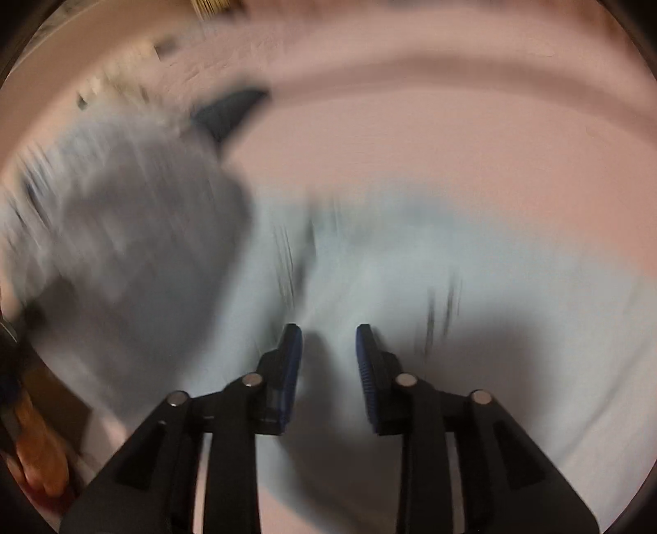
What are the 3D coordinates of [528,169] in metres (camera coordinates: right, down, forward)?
(0.162, -0.081, 0.145)

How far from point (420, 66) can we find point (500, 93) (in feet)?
0.48

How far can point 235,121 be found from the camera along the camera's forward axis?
1.357 feet

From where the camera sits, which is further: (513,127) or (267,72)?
(267,72)

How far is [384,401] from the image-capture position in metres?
0.07

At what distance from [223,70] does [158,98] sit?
10.70 inches

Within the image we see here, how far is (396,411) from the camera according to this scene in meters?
0.07

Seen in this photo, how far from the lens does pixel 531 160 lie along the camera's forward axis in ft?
0.49

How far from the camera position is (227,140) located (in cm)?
40.8

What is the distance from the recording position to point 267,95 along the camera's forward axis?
0.46m

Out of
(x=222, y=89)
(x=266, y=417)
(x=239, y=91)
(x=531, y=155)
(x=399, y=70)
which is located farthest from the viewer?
(x=222, y=89)

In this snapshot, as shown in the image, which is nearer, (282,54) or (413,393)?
(413,393)

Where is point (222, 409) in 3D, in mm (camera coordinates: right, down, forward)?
(-32, 42, 64)

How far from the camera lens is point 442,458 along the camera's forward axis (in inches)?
1.70

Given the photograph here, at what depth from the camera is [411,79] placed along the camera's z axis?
30.8cm

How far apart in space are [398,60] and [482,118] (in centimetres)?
21.6

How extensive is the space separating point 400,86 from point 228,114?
328 millimetres
